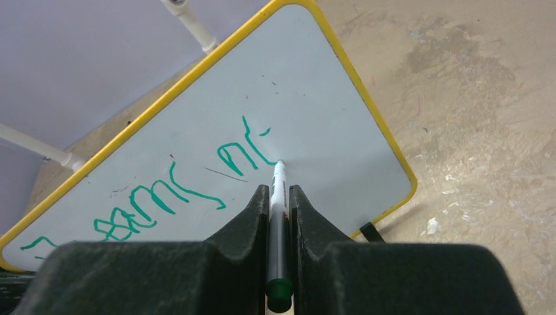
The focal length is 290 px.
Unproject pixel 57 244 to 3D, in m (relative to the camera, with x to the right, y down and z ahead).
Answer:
(-0.176, 0.064, 0.218)

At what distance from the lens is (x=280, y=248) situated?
99 mm

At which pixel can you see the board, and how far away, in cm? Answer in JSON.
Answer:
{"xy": [308, 118], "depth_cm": 20.3}

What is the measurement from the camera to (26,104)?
69.1cm

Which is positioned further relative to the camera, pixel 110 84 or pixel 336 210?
pixel 110 84

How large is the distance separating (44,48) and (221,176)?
64.5cm

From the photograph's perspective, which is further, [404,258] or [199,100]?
[199,100]

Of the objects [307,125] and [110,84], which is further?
[110,84]

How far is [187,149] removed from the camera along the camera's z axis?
19.8 centimetres

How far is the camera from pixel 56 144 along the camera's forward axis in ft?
2.643

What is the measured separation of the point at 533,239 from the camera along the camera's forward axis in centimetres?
23.0

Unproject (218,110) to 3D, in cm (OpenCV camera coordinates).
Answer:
(-4.3, -3.4, 18.9)

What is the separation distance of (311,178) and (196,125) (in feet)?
0.318

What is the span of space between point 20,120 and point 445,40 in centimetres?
95.6

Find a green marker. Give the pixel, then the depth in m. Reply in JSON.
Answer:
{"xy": [278, 216], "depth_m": 0.119}

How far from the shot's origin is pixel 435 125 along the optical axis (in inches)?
12.23

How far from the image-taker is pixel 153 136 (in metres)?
0.190

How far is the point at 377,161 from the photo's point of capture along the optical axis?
0.759ft

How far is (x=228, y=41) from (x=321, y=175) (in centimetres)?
12.0
